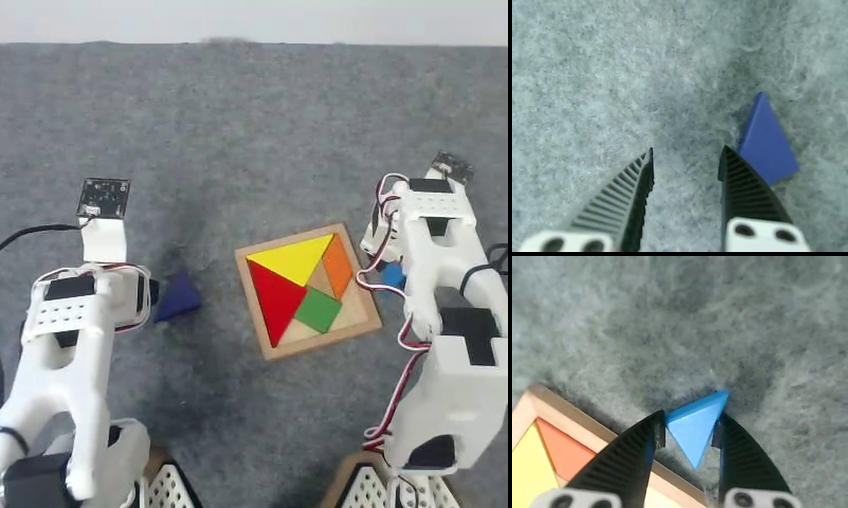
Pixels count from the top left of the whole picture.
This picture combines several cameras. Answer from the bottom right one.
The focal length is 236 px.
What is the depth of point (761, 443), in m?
0.125
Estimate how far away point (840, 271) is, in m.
0.089
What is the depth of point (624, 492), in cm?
7.7
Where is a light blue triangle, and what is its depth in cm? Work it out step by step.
Position in the image: (695, 423)
Endpoints: (671, 412), (712, 430)
Span in the image = sqrt((712 - 671)^2 + (430 - 412)^2) = 45 px
Actual span ≈ 2.2 cm
Depth = focal length * actual span / span in the image = 236 * 2.2 / 45 = 11.5 cm
